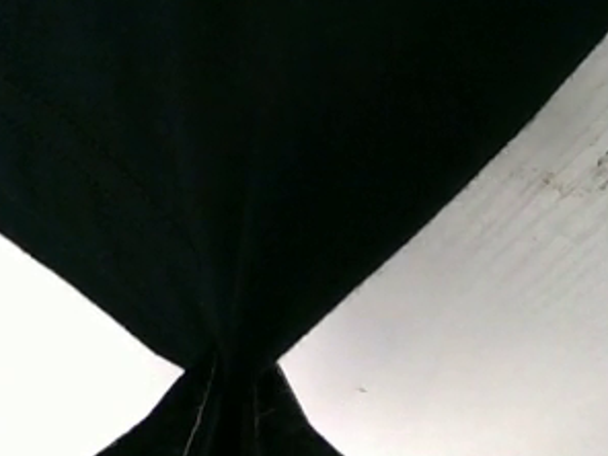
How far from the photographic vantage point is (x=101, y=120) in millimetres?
179

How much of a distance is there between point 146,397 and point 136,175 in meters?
0.078

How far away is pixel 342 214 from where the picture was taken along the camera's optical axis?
173 millimetres

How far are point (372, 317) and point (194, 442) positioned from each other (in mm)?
103

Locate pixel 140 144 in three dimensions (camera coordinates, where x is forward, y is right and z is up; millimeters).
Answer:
(179, -36, 18)

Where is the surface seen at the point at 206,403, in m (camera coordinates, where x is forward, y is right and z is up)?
(0.113, -0.014, -0.025)

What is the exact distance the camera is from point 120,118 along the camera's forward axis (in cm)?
17.7

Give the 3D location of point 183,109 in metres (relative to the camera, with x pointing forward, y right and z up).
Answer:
(0.171, -0.026, 0.025)

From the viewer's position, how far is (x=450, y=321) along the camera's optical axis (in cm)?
19.1

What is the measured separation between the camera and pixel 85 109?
7.07 inches

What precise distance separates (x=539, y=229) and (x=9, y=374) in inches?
6.43

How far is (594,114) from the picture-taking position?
158 millimetres

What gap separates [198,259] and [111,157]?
31mm

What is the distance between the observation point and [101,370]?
230mm

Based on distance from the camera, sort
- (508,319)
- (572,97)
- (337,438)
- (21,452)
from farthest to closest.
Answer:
(21,452) > (337,438) > (508,319) > (572,97)

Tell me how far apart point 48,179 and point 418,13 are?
0.096 meters

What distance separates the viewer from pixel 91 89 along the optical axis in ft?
0.578

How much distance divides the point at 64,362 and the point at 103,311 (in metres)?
0.031

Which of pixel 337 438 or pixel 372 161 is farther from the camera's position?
pixel 337 438

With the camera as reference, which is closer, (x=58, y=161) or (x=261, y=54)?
(x=261, y=54)

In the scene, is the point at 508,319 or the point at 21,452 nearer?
the point at 508,319

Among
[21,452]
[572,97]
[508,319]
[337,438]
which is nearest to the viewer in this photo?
[572,97]

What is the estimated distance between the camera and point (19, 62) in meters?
0.178
